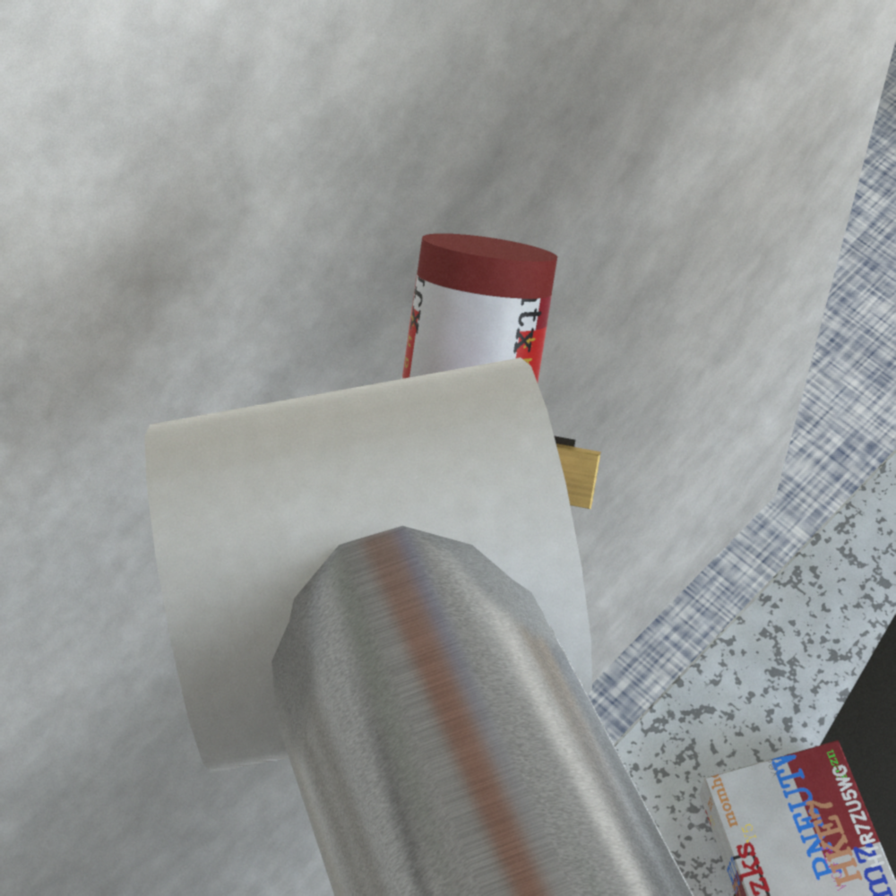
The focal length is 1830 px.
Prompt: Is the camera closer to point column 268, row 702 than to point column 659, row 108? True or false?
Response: True.

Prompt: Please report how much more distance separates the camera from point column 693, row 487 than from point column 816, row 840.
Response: Around 90.4cm.

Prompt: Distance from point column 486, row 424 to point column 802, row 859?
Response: Around 47.2cm.

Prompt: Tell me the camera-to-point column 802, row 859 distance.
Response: Around 91.6cm.

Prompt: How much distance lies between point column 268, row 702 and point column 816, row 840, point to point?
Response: Around 48.1cm.

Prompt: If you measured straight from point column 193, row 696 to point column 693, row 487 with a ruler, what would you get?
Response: Around 134.6cm.

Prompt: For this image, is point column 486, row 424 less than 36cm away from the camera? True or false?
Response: False.

